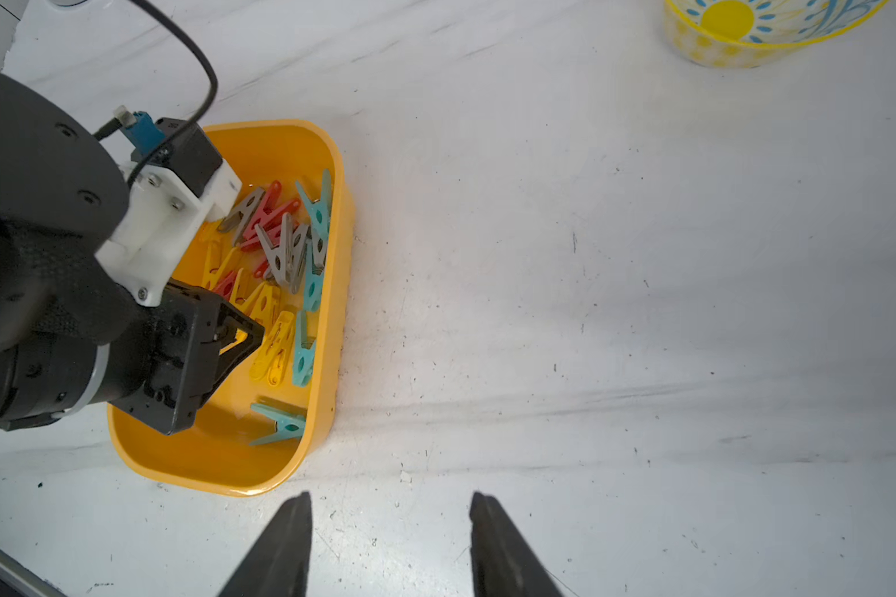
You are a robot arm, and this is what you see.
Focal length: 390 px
Measured only along the gripper's pointing direction, how far away from the fingertips is the small patterned bowl at column 766, row 8 in centimeters? Write numbers in words.
Twenty-seven centimetres
In the image, to point at the small patterned bowl at column 766, row 8, up or down for the end effector?
Up
To center the gripper on the small patterned bowl at column 766, row 8, go left or right?
Right
